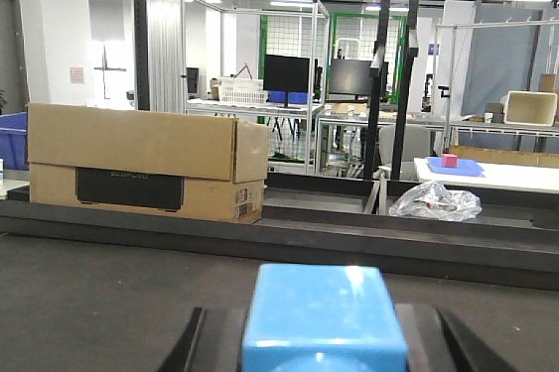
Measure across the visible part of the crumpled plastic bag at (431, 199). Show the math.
Real span ≈ 25.3 cm
Edges: (401, 197), (481, 204)
Span in pixels = sqrt((481 - 401)^2 + (204 - 197)^2) = 80 px
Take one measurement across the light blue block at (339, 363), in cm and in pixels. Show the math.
Real span ≈ 2.9 cm
Edges: (241, 363), (406, 363)
Span in pixels = 406 - 241 = 165 px
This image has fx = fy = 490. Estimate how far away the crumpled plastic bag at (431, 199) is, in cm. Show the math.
Depth = focal length * real span / span in pixels = 490 * 25.3 / 80 = 155.0 cm
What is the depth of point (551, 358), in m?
0.711
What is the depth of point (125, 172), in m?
1.024
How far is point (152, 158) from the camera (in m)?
1.007
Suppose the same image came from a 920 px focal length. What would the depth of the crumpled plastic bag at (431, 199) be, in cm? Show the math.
Depth = focal length * real span / span in pixels = 920 * 25.3 / 80 = 290.9 cm
